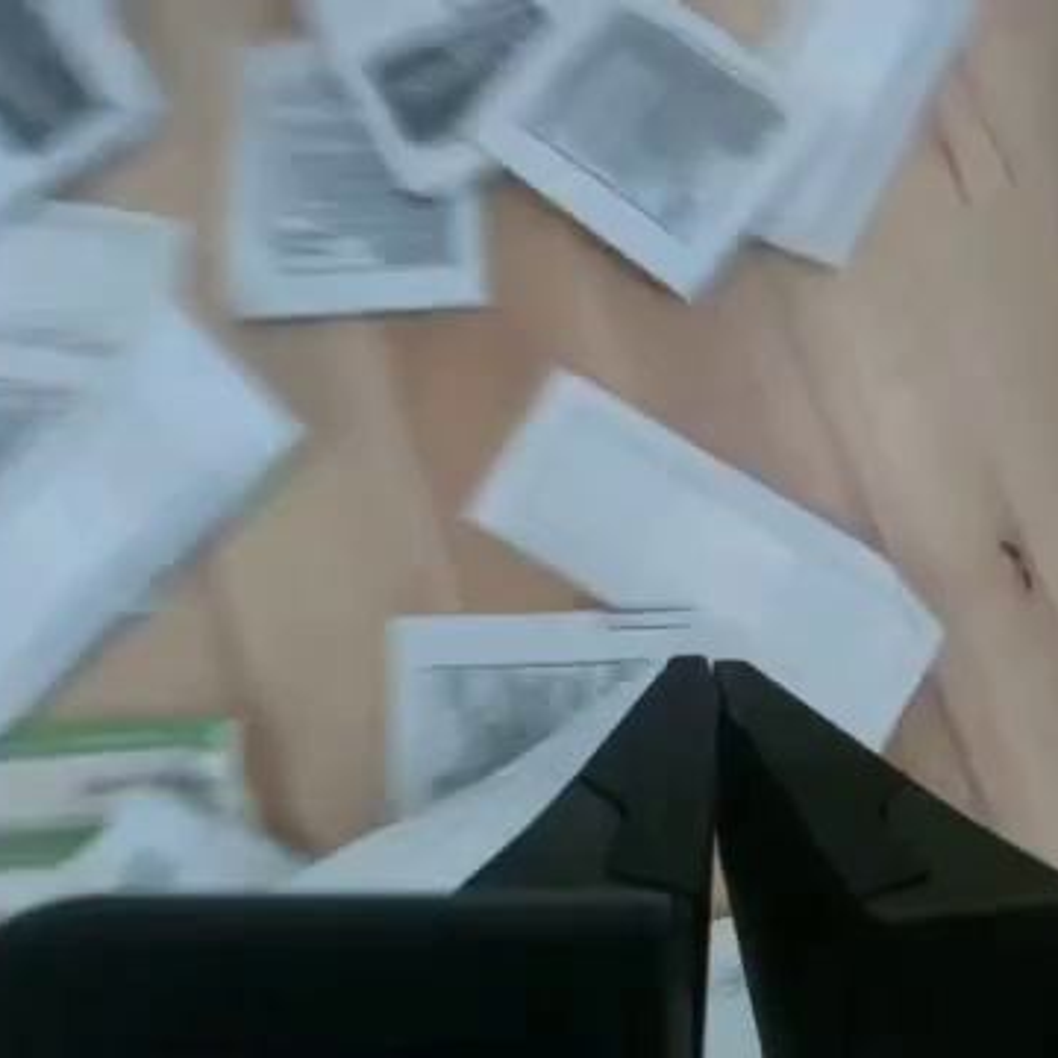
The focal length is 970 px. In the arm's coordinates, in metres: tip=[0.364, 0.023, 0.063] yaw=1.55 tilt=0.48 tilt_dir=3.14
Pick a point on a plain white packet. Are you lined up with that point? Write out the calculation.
Plain white packet: pixel (609, 501)
Spot straight below the gripper: (704, 674)
Offset right in the image ≈ -0.018 m
Offset up in the image ≈ 0.032 m
Image right, in the arm's axes = (cos(yaw), sin(yaw)) = (cos(1.55), sin(1.55)) = (0.021, 1.000)
Image up, in the arm's axes = (-sin(yaw), cos(yaw)) = (-1.000, 0.021)
Move = offset right * image right + offset up * image up = -0.018 * (0.021, 1.000) + 0.032 * (-1.000, 0.021) = (-0.032, -0.017) m
New position = tip + move = (0.364, 0.023) + (-0.032, -0.017) = (0.332, 0.006) m
Distance to move = sqrt((-0.032)^2 + (-0.017)^2) = 0.036 m
Lined up (within 0.02 m)? 0.036 >= 0.02, so no
